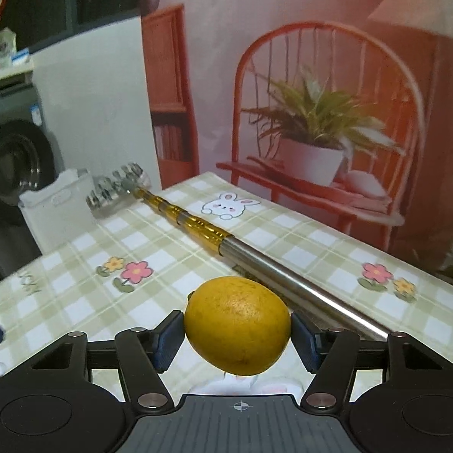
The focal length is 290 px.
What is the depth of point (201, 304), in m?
0.132
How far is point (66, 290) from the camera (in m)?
0.324
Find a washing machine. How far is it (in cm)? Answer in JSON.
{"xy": [2, 173], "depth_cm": 96.6}
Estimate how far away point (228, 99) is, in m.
0.603
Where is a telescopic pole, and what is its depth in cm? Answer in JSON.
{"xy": [251, 256], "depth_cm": 33.1}
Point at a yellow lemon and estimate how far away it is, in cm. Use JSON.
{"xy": [238, 325], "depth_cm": 12.1}
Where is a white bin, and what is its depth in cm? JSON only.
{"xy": [55, 211], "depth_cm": 97.7}
